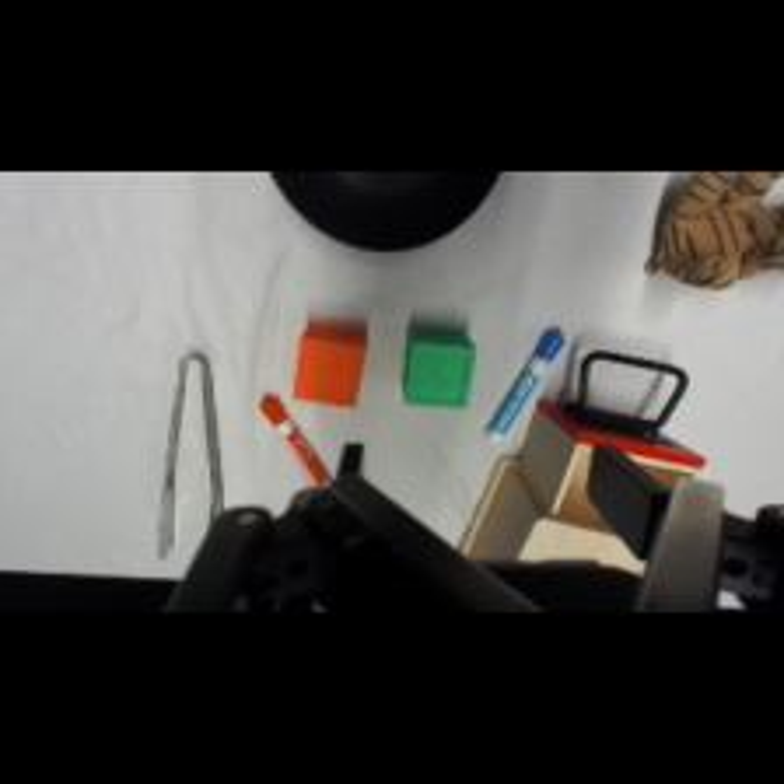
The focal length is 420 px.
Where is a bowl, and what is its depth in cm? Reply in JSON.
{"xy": [386, 201], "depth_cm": 34.9}
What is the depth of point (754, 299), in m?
0.41
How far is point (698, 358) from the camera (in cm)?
42.5
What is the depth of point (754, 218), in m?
0.36
